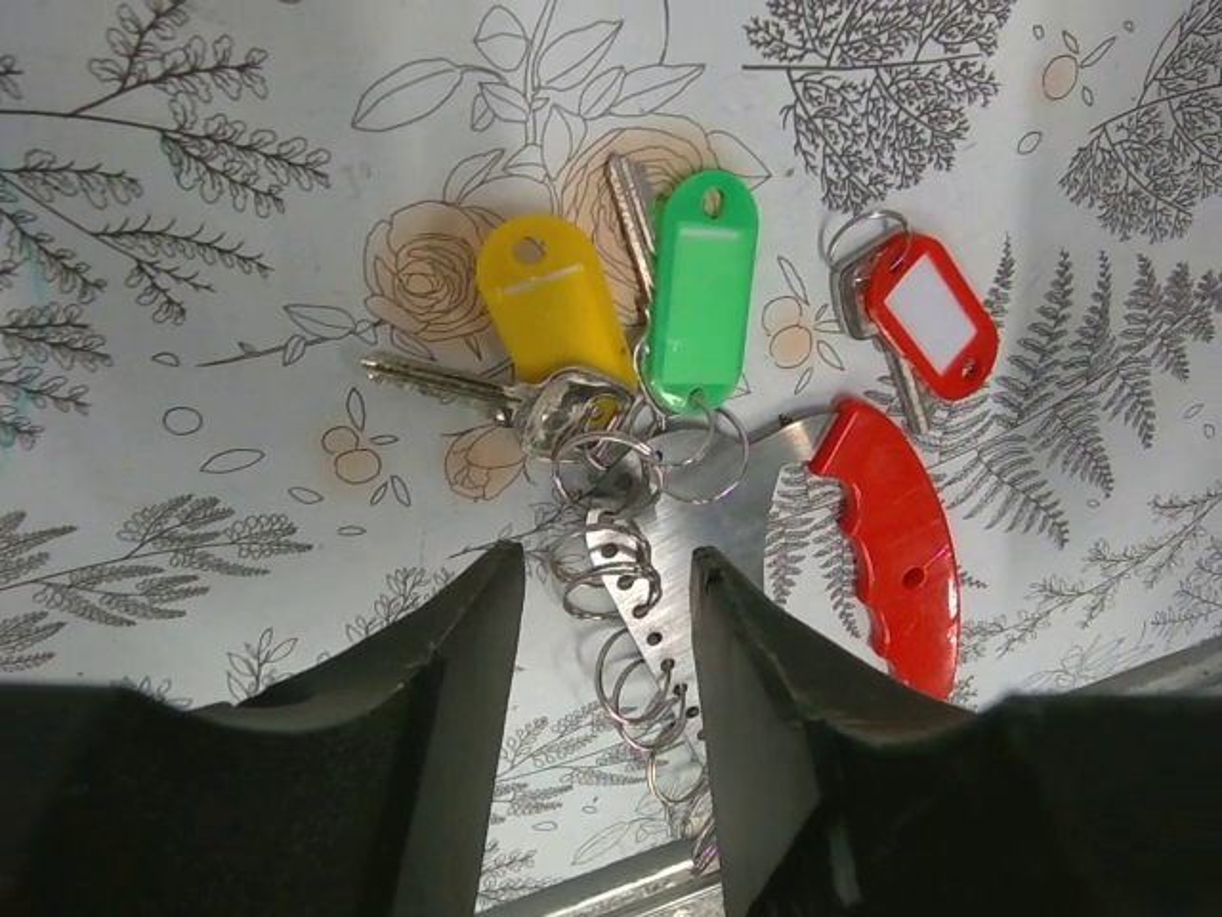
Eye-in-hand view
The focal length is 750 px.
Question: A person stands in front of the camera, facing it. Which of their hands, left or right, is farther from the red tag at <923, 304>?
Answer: right

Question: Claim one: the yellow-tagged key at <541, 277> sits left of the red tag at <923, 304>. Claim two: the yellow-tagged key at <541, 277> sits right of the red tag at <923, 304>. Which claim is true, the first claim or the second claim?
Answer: the first claim

